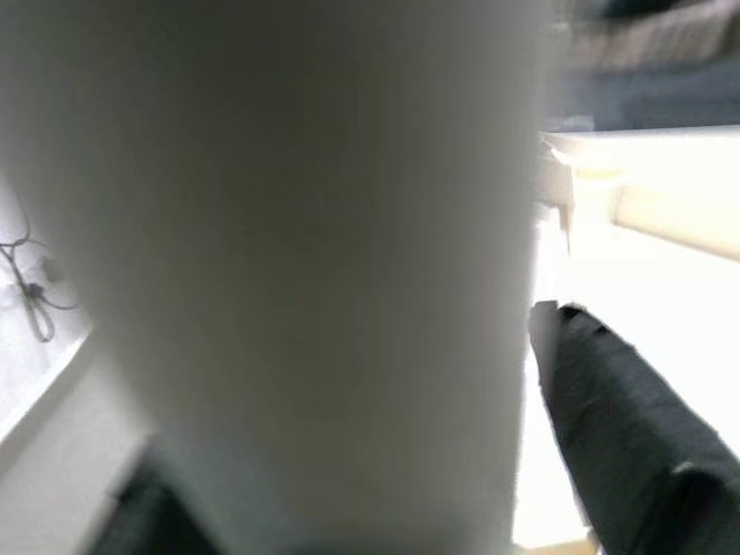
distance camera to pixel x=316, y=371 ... 6.1 cm.
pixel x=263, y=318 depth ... 5.7 cm.
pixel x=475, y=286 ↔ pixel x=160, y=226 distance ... 4.2 cm.
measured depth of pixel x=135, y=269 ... 5.6 cm.
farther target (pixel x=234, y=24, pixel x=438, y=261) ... Pixel x=438, y=261.
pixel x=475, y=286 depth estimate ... 6.7 cm.
